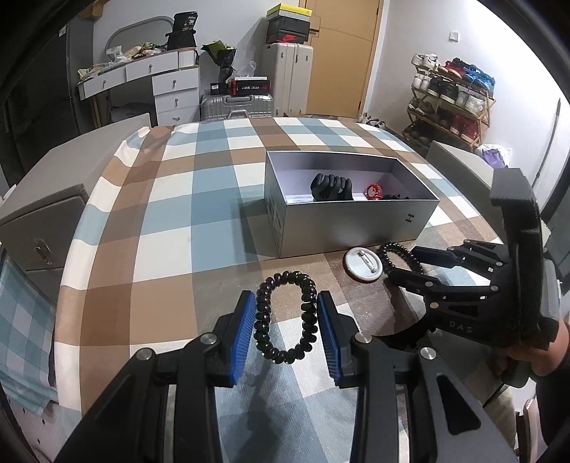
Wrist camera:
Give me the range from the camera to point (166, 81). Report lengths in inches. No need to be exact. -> 41
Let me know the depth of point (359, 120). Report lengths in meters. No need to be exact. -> 1.94
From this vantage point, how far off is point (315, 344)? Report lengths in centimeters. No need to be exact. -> 16
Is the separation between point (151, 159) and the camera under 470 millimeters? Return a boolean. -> True
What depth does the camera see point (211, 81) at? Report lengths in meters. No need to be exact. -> 1.45
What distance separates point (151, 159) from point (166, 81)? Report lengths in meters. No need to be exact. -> 1.33
